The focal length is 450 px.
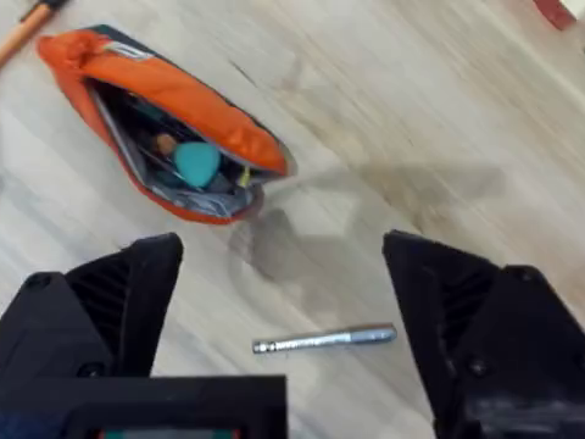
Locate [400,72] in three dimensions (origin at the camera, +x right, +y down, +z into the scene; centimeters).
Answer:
(10.0, -13.6, 41.4)

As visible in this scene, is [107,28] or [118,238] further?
[118,238]

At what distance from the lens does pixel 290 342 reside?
0.446 metres

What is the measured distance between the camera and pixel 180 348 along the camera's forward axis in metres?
0.453

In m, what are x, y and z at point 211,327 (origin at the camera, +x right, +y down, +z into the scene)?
(-0.082, 0.109, 0.450)

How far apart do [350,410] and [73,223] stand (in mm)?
336

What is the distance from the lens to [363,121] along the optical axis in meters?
0.421

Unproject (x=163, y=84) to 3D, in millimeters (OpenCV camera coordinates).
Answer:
(-101, -106, 345)

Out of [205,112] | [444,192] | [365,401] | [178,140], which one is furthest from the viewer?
[365,401]

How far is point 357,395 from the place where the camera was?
0.453 meters

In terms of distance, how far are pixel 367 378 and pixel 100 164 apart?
340mm

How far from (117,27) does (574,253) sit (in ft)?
1.588

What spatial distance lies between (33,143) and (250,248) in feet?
0.786

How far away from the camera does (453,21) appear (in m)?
0.408

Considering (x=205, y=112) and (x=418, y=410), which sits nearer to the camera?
(x=205, y=112)

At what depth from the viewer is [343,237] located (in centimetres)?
43.4

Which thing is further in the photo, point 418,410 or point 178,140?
point 418,410

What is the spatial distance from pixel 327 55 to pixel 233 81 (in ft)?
0.300

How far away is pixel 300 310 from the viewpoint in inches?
17.49

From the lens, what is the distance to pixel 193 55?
41.9 cm

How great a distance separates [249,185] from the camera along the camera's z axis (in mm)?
404

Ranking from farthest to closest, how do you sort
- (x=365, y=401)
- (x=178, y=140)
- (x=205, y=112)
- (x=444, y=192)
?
(x=365, y=401) > (x=444, y=192) > (x=178, y=140) > (x=205, y=112)

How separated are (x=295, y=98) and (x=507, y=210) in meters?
0.226
